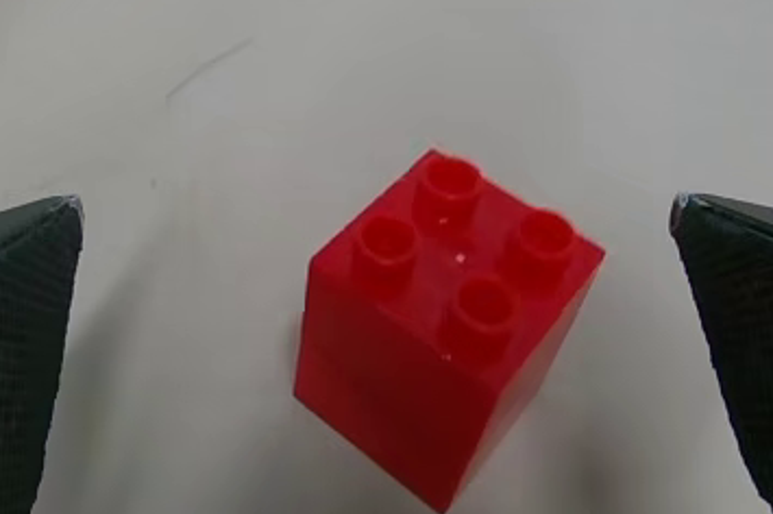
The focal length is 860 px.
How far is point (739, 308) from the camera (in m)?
0.087
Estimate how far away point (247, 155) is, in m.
0.172
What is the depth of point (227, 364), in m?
0.139
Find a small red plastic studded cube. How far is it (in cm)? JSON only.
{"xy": [447, 323], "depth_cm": 10.3}
